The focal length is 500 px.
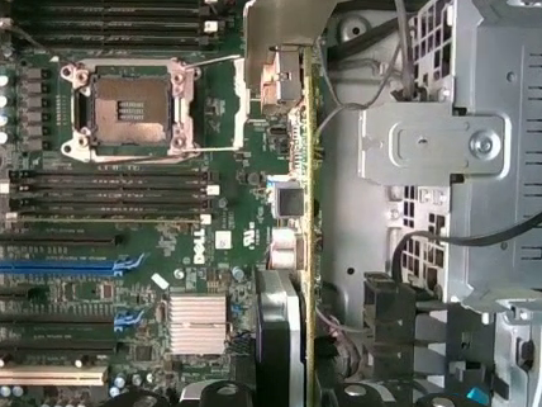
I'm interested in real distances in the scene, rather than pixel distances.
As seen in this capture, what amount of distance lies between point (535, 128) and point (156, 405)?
283 millimetres

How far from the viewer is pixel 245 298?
377mm

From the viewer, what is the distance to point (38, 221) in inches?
14.34

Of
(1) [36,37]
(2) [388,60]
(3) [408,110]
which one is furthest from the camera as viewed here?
(2) [388,60]

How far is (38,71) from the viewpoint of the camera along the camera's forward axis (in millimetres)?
353

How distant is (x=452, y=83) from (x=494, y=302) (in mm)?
128

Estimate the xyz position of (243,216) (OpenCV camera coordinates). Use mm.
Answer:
(-21, 10, 374)

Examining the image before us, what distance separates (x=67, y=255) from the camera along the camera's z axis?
1.206 ft

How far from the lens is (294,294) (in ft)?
0.45

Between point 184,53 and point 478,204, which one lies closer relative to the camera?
point 478,204

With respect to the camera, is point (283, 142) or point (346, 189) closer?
point (283, 142)

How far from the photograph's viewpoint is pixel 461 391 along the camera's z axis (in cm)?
30.4

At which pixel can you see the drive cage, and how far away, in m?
[509,151], 0.299 m

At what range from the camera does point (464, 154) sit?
0.30 meters

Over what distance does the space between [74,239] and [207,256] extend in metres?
0.10

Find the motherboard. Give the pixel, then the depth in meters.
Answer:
(167, 72), 0.363 meters

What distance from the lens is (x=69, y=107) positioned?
0.36 m

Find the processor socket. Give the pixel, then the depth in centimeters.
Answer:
[131,109], 36.2 centimeters

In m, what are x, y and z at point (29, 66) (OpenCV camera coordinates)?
(-0.177, -0.100, 0.359)
